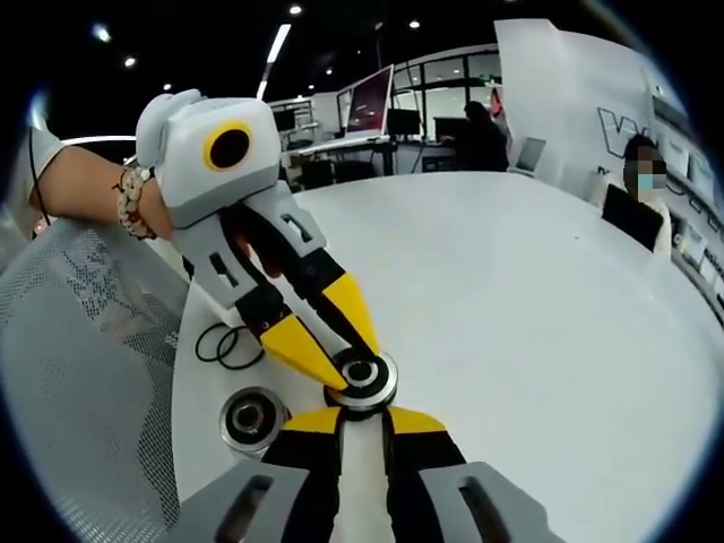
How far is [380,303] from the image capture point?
7.83 inches

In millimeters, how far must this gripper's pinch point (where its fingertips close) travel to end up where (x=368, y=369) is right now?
18

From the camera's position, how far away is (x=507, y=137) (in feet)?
5.285

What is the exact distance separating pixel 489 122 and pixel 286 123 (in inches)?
107.21

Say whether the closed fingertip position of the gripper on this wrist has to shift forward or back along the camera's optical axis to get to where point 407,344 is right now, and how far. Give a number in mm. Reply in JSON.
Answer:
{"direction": "forward", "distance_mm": 38}

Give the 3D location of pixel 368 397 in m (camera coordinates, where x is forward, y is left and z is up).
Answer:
(0.114, -0.002, -0.055)

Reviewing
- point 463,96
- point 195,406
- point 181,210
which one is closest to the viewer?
point 181,210

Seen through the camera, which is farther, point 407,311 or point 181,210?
point 407,311

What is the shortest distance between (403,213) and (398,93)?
14.477 feet

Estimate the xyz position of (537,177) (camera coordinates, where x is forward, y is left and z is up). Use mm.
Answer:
(1445, -1462, 953)

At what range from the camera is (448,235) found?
0.298 meters

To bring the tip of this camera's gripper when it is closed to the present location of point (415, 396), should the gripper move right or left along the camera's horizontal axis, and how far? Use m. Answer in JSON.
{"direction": "right", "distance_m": 0.027}

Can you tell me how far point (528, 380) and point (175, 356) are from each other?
0.922ft

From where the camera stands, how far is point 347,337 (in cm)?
13.4

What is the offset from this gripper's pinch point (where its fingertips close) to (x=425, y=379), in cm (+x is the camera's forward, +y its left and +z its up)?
(1.4, -3.5, 0.6)

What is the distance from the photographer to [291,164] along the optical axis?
3571 millimetres

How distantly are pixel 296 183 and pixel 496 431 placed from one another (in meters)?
4.083

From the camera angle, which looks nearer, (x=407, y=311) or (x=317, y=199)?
(x=407, y=311)

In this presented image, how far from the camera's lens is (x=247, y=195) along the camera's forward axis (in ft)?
0.414

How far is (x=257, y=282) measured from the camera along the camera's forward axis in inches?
4.49

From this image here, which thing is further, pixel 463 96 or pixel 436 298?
pixel 463 96

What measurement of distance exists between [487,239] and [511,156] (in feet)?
7.396

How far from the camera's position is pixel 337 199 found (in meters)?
0.457

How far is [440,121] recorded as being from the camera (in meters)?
2.649

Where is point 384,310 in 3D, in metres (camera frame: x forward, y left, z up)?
(0.193, -0.016, -0.016)

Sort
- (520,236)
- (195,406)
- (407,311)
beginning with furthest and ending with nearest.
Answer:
(520,236) > (407,311) > (195,406)
